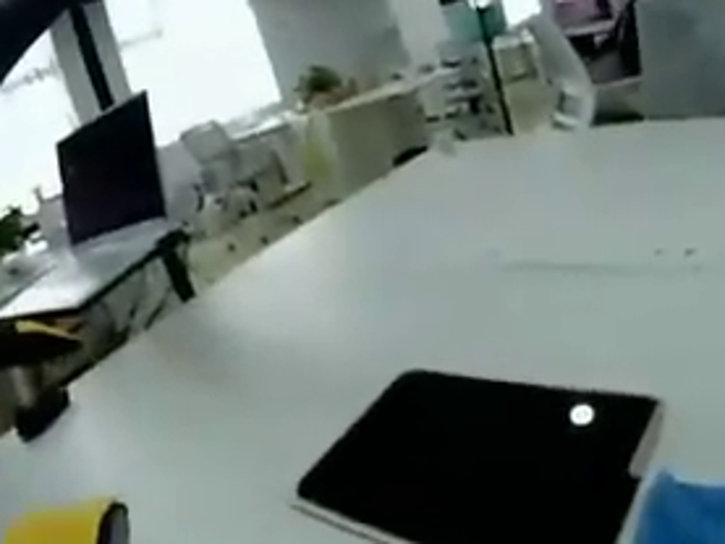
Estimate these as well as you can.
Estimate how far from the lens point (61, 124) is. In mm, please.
Roughly 4184 mm.
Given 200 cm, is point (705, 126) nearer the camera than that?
Yes.
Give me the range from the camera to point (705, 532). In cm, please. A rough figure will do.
Roughly 21 cm.
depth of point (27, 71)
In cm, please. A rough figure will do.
Roughly 394 cm.
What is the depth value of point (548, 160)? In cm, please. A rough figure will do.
Roughly 95 cm.
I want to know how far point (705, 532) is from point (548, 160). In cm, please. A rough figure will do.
Roughly 83 cm.
